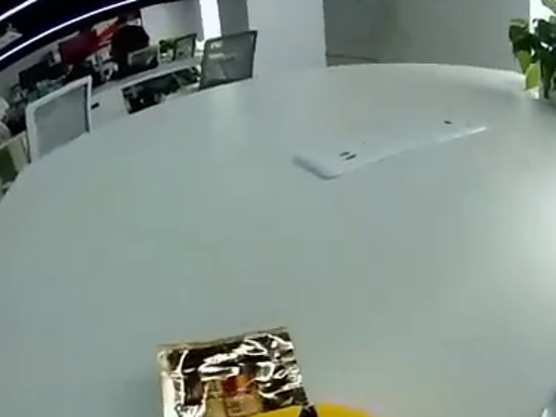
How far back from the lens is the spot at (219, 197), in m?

0.263 m

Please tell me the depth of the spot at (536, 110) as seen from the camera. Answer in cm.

52.1 cm

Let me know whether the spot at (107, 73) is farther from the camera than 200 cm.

yes

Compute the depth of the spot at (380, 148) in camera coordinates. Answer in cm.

31.2 cm

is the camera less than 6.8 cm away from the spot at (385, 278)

no

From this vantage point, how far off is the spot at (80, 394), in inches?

4.8 in

